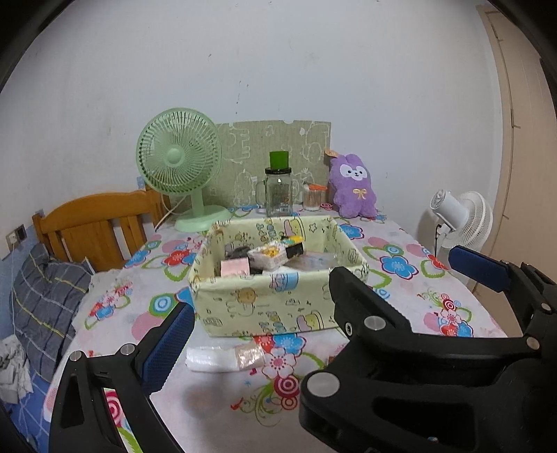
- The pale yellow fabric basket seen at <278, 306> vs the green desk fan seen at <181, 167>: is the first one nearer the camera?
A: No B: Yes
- B
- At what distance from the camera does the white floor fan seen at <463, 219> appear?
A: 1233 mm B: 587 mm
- B
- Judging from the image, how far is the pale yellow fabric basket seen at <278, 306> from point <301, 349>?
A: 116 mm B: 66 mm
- B
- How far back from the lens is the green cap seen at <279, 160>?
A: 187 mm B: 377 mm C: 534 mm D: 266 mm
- C
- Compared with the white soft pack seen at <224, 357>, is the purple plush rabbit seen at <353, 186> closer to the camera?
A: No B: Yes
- A
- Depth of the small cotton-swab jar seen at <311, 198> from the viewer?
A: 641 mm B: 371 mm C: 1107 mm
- A
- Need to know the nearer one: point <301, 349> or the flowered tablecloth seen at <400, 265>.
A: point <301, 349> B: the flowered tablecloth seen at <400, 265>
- A
